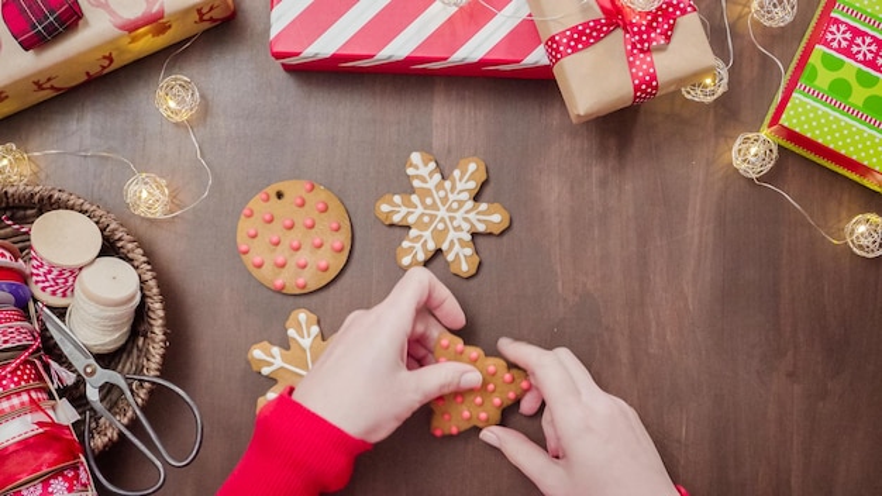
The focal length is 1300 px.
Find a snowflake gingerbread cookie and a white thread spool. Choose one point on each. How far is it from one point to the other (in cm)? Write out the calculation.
Snowflake gingerbread cookie: pixel (443, 213), depth ~ 86.2 cm
White thread spool: pixel (61, 254), depth ~ 79.5 cm
Offset across the image ~ 23.5 cm
Depth offset = 86.2 - 79.5 = 6.7 cm
Straight-line distance = sqrt(offset across the image**2 + depth offset**2) = sqrt(23.5**2 + 6.7**2) = 24.4 cm
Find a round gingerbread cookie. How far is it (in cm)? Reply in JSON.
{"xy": [295, 236], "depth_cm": 85.8}
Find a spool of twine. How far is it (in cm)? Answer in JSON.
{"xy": [104, 305], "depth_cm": 79.1}
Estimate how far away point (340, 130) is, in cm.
87.4
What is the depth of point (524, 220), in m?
0.872
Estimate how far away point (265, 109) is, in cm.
87.4
